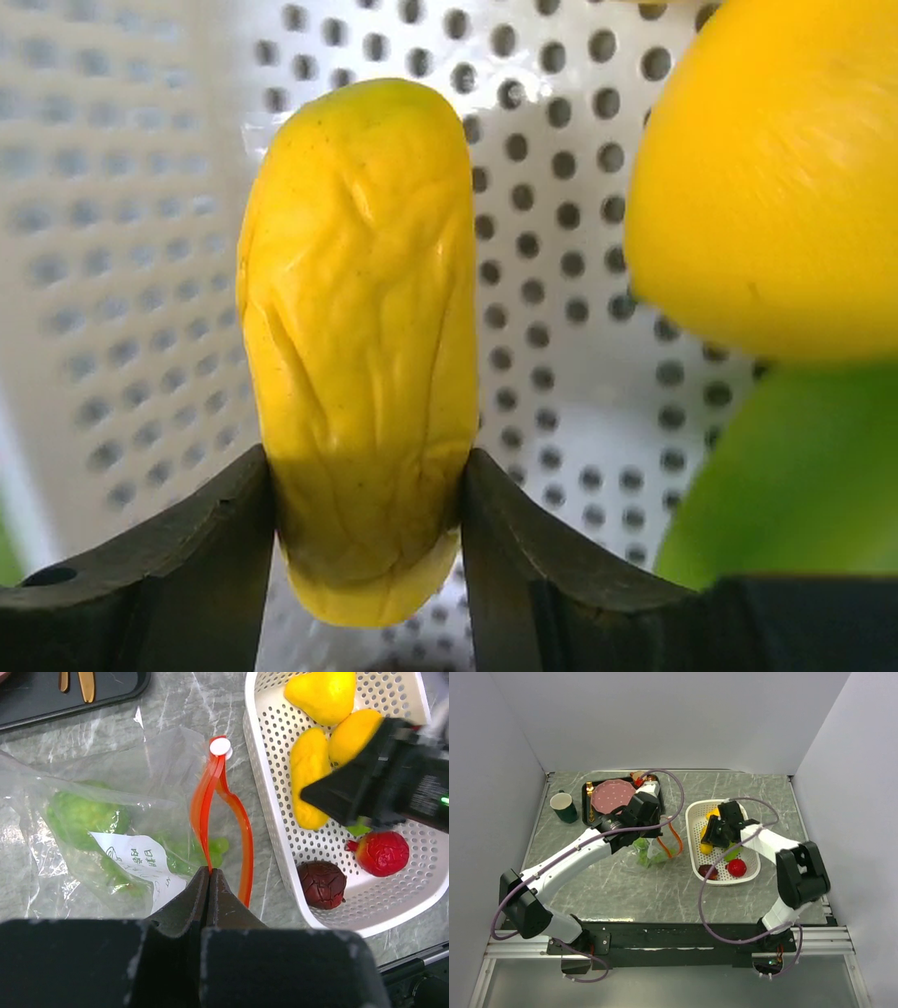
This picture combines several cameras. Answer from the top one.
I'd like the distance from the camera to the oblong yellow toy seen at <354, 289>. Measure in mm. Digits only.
111

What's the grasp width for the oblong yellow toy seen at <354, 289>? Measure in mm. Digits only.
44

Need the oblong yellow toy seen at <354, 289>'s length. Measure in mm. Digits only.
113

